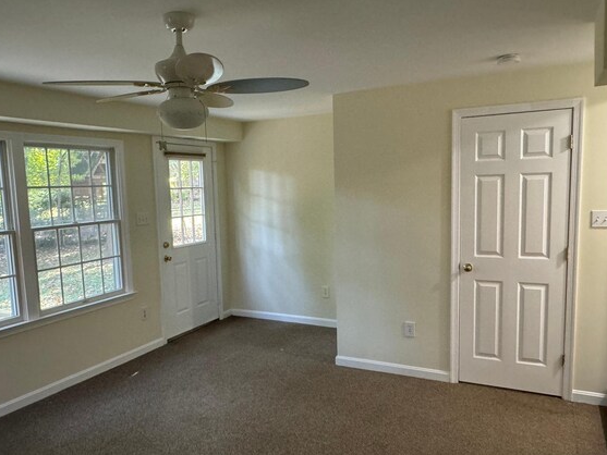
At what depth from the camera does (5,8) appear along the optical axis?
179 cm

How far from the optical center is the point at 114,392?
11.2 ft

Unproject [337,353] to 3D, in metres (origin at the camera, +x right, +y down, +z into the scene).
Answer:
(0.29, 1.09, 4.00)

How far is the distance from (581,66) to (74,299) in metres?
3.96

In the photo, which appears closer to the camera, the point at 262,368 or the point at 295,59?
the point at 295,59

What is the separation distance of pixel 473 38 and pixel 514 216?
1.31 meters

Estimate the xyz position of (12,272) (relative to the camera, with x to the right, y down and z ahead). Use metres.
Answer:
(-2.06, 0.32, 3.21)

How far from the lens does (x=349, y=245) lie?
3.75m

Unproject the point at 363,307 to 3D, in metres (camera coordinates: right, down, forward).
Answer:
(0.48, 0.64, 3.74)

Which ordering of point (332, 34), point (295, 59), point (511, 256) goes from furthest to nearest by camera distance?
point (511, 256) > point (295, 59) > point (332, 34)

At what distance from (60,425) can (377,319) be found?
92.9 inches

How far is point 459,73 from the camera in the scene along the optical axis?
3.15m

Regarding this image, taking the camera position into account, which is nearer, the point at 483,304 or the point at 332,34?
the point at 332,34

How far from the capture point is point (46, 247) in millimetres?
3457

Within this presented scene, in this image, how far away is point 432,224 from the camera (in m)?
3.43

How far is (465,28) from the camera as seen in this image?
2.25 meters

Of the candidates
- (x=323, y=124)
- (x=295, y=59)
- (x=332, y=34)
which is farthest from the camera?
(x=323, y=124)

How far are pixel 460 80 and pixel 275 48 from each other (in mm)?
1499

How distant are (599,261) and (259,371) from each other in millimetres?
2546

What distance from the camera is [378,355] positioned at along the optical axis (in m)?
3.72

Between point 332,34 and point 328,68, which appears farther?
point 328,68

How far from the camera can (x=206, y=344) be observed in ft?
14.6

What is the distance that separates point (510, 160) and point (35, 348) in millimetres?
3590
